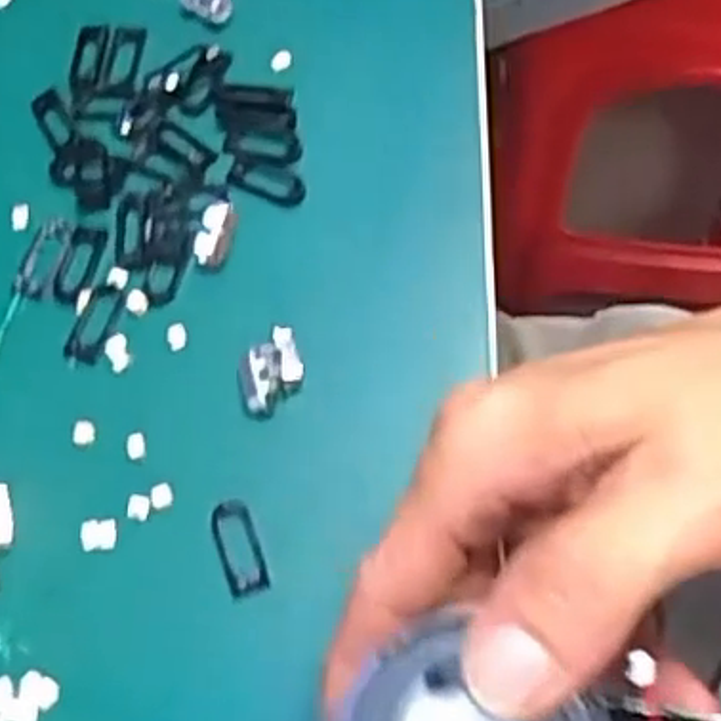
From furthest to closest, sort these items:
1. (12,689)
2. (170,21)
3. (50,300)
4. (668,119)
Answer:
(668,119), (170,21), (50,300), (12,689)

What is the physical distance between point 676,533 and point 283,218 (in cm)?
19.4

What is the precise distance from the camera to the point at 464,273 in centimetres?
35.7

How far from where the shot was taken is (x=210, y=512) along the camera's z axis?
33.5 cm

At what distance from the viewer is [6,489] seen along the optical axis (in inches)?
13.35

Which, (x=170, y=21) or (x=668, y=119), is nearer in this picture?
(x=170, y=21)

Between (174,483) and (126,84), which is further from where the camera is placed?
(126,84)

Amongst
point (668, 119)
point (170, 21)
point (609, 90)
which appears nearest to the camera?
point (170, 21)

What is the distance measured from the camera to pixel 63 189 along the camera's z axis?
0.380 meters

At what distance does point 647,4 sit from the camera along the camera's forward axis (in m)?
0.715

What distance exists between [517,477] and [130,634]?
14.1 centimetres

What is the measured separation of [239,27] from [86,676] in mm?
228

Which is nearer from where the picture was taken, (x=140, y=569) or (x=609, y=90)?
(x=140, y=569)

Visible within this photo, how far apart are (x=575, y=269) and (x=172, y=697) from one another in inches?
28.17

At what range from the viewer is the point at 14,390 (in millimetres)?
355

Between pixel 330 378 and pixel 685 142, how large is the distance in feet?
2.709

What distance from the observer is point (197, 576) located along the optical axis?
0.329m

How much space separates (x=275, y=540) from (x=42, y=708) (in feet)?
0.257

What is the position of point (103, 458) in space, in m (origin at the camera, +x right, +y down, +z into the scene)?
(-0.078, 0.030, 0.344)

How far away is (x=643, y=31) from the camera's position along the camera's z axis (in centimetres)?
73.3

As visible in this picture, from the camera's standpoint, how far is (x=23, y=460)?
1.134ft

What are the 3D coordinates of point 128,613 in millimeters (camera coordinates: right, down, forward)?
(-67, 73, 328)

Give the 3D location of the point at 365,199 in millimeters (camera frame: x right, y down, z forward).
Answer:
(2, -55, 370)
